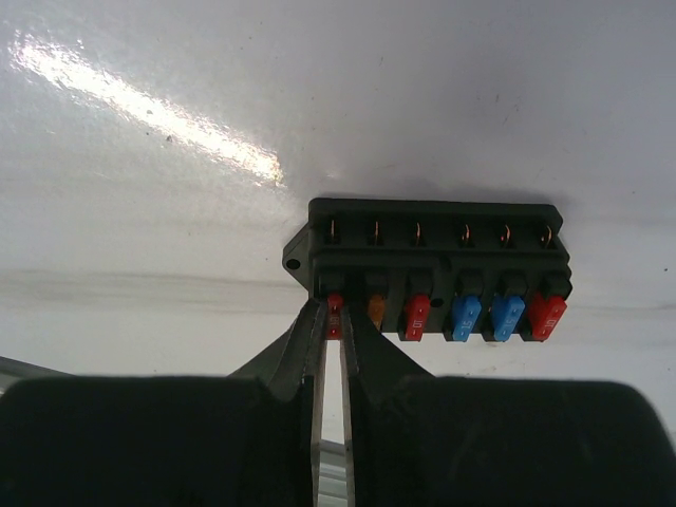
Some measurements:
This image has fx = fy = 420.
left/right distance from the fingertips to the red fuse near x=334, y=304 right by 3 mm
